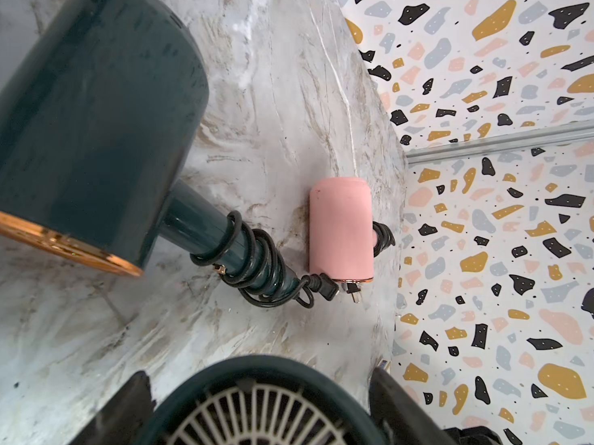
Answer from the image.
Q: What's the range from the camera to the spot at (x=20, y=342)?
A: 11.8 centimeters
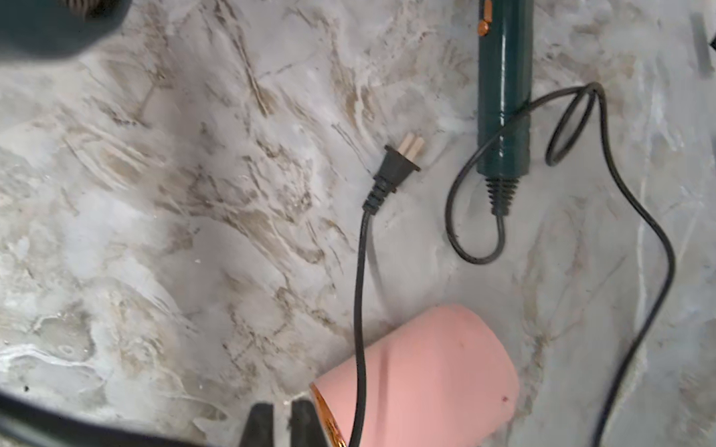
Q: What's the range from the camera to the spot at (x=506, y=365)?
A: 29.3 centimeters
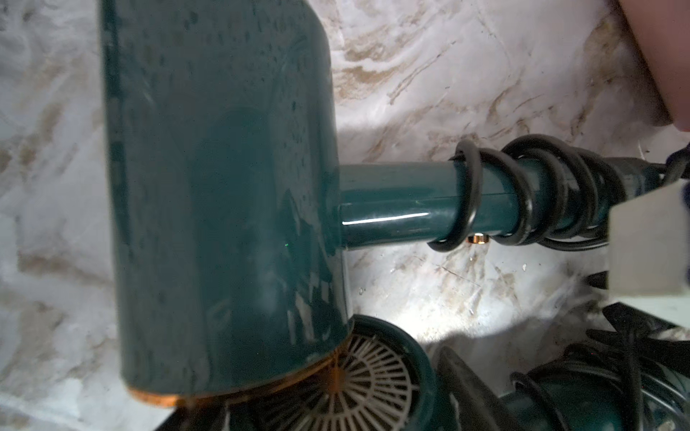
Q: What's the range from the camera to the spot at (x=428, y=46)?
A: 14.1 centimeters
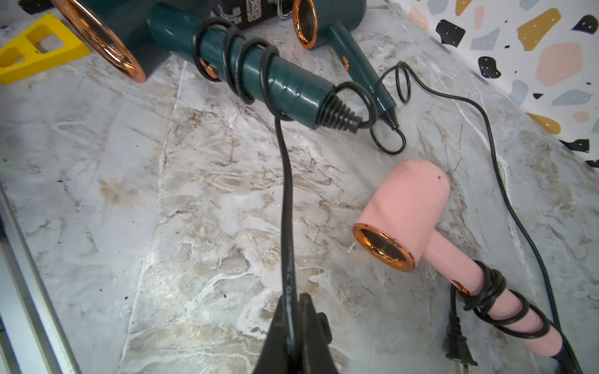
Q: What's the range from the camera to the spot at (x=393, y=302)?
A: 26.1 centimeters
